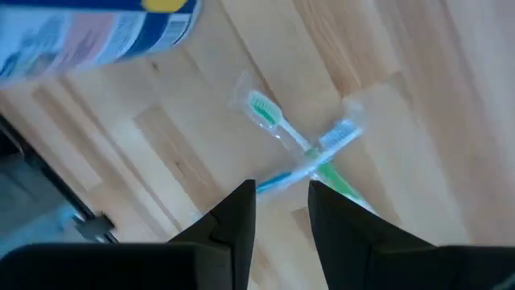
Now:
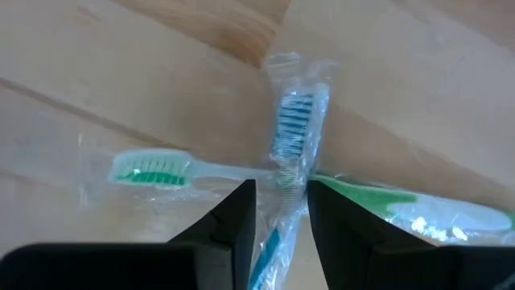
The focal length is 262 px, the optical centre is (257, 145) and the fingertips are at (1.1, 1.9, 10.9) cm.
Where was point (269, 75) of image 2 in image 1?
[344, 104]
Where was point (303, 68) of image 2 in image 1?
[359, 116]
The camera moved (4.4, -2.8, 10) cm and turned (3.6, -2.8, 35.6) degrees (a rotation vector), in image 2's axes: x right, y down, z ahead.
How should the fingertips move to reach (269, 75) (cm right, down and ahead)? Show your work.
Same point in image 1: (344, 104)
Lens distortion: small
Without the rotation = (344, 104) rotated by (-3.6, 2.8, -35.6) degrees = (321, 73)
Disparity in x = 321 - 269 = 52 px
Pixels from centre = 321 - 257 = 64 px
Depth = (focal length × move right - pixels from centre × move ahead) / disparity = (262 × 4.4 - 64 × 10) / 52 = (1152.8 - 640) / 52 = 512.8 / 52 = 9.9 cm
Right of the camera = (x - centre x) × depth / focal length = (269 - 257) × 9.9 / 262 = 0.5 cm
Down from the camera = (y - centre y) × depth / focal length = (75 - 145) × 9.9 / 262 = -2.6 cm
From the fingertips = (right, down, depth) - fingertips = (0.5, -2.6, 9.9) - (1.1, 1.9, 10.9) = (-0.6, -4.5, -1.0) cm
Would closing now pinch that exact spot? no
